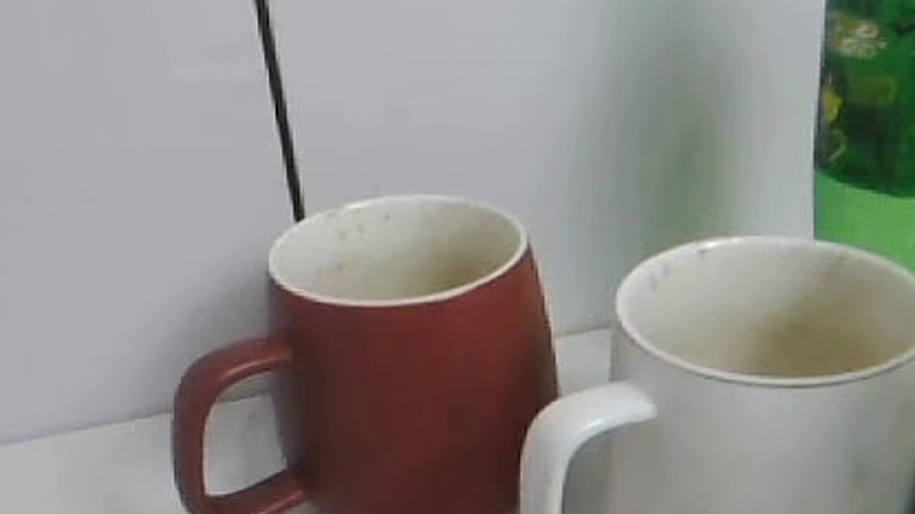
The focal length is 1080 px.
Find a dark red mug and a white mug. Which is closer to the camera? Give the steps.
Dark red mug: pixel (397, 360), depth ≈ 29.8 cm
White mug: pixel (772, 407), depth ≈ 24.8 cm
Compare the depths: 24.8 < 29.8
Closer to the camera: white mug
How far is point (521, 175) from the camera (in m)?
0.411
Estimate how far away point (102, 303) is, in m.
0.381
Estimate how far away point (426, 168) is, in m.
0.397
